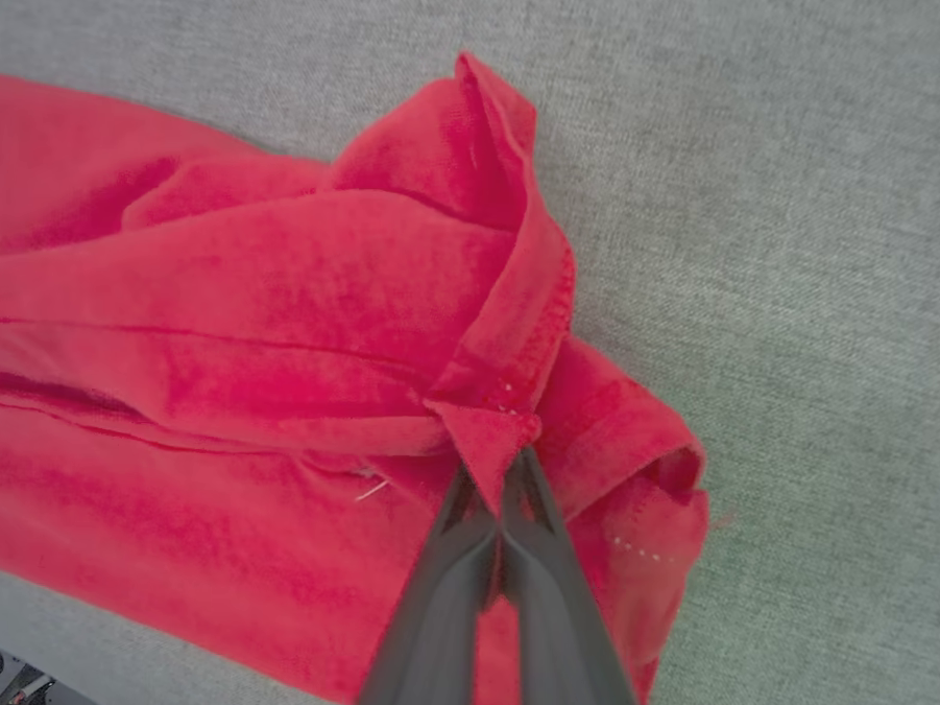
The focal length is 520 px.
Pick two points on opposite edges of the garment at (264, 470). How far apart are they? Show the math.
Physical span ≈ 14.1 cm
Edge pixels: (264, 671), (266, 153)
Apparent span = √((266 − 264)² + (671 − 153)²) = 518 px
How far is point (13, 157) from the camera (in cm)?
15.1
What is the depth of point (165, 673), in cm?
16.5
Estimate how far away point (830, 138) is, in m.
0.115
